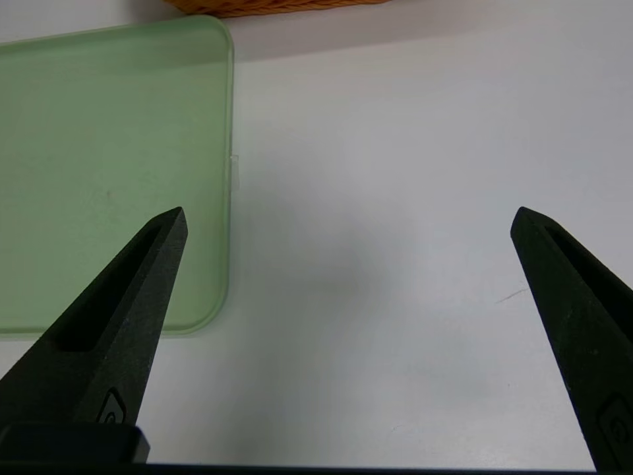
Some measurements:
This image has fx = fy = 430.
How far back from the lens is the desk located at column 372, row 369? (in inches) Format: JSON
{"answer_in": 11.5}
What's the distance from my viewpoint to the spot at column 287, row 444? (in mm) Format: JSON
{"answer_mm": 288}
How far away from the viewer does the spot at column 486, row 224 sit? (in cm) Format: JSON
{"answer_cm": 30.3}
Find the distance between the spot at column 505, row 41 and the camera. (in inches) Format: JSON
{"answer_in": 13.2}
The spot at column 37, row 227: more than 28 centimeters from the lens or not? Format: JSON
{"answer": true}
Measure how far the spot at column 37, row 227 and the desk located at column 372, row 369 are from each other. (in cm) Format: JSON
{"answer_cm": 29.9}
